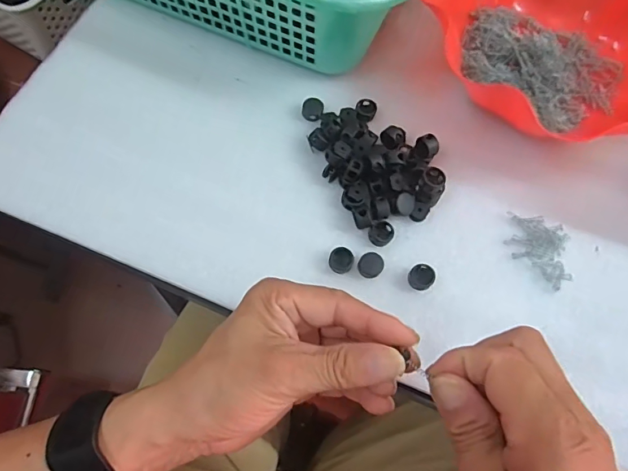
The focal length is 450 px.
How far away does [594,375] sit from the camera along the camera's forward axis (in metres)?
0.31

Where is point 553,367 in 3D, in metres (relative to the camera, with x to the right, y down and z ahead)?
(0.111, 0.061, 0.216)

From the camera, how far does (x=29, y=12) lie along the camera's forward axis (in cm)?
54.9

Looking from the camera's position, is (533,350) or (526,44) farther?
(526,44)

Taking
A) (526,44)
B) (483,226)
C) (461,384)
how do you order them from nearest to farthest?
(461,384) < (483,226) < (526,44)

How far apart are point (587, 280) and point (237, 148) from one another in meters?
0.27

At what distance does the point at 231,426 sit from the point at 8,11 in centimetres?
59.1

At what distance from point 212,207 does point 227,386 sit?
15.3cm

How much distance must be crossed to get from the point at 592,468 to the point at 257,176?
10.32 inches

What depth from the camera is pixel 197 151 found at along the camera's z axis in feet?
1.14

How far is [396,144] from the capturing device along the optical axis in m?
0.35

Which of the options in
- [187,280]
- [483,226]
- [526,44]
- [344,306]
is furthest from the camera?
[526,44]

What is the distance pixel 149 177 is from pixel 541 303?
29.7cm

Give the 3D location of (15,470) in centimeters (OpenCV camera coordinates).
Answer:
(-16.1, 12.7, 23.0)

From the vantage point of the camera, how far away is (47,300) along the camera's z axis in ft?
3.06

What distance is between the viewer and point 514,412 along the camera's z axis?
0.19 metres

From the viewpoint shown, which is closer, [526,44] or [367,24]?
[367,24]

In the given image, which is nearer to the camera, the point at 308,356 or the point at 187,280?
the point at 308,356

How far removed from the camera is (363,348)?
223 millimetres

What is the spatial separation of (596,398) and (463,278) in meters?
0.11

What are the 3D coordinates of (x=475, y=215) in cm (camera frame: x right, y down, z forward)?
(12.1, -1.5, 34.8)

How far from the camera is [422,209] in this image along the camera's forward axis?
1.091 ft

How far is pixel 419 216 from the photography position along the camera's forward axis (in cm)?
33.4
